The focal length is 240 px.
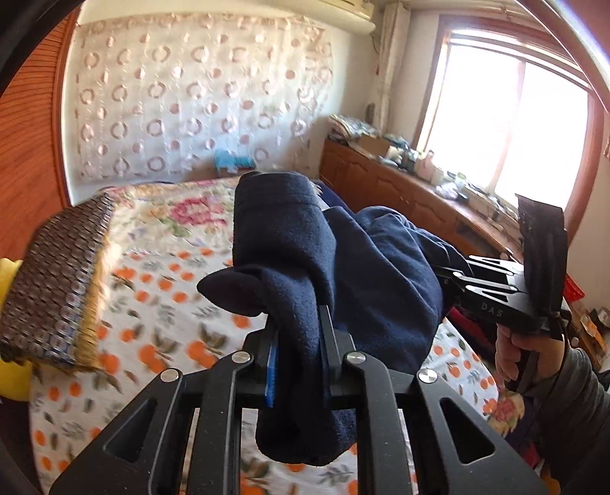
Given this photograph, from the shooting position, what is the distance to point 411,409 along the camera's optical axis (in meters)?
0.058

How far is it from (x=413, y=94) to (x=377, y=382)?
2245 millimetres

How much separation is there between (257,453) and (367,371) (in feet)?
0.638

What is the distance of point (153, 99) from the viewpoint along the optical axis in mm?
1224

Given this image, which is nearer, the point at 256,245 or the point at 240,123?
the point at 256,245

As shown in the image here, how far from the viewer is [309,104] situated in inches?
69.18

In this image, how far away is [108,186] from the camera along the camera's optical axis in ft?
4.721

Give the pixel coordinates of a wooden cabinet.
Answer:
(400, 190)

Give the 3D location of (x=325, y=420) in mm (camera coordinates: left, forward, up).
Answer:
(-11, 81, -69)

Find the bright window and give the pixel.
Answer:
[507,125]

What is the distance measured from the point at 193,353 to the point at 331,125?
2185 millimetres

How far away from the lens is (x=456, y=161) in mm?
1433

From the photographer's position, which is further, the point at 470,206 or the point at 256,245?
the point at 470,206

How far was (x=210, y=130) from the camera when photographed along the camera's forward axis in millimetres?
1614

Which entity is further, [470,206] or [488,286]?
[470,206]

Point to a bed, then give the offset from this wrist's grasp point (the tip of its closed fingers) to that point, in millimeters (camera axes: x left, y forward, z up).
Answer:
(160, 304), offset (196, 156, -33)

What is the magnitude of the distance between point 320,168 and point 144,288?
7.039ft

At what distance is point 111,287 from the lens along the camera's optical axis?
0.899 feet

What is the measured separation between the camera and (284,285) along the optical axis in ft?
0.312

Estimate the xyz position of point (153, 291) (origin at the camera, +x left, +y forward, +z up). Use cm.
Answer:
(21.8, 30.0, -5.2)
